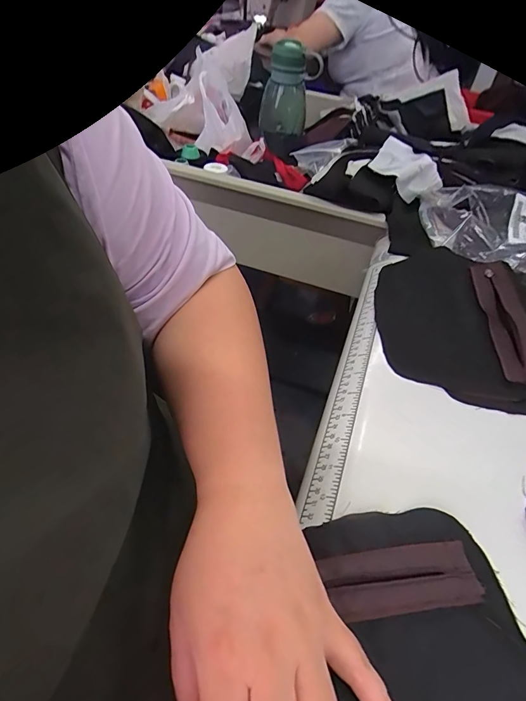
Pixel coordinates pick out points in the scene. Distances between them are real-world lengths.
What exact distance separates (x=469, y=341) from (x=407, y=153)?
12.61 inches

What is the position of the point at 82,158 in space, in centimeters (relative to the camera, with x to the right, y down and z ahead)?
(-9.8, -10.5, 21.6)

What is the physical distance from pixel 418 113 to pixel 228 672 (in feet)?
3.02

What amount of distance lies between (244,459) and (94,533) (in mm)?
89

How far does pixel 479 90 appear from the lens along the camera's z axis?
2.20 m

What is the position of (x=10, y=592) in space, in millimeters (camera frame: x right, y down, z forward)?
(-103, 99, 163)

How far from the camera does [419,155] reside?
563 mm

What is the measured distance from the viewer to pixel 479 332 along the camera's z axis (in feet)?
1.30

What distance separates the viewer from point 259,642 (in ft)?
0.59

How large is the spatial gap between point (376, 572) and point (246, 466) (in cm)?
10.1

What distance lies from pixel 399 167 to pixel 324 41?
33.51 inches

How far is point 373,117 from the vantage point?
0.71m

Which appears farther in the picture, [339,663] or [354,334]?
[354,334]

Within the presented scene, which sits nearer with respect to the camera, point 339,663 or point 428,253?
point 339,663

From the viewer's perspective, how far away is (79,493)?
19.6cm

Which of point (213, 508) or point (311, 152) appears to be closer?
point (213, 508)

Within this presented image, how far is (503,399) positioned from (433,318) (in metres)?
0.12

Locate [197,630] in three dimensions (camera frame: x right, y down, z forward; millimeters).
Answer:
(-31, 131, 187)

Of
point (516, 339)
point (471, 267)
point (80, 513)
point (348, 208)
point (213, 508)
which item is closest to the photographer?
point (80, 513)

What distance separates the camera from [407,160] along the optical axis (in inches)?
22.31

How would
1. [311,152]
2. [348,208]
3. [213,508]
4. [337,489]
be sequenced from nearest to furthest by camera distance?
1. [213,508]
2. [337,489]
3. [348,208]
4. [311,152]

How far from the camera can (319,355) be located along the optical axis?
4.177 feet

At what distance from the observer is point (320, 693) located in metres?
0.18
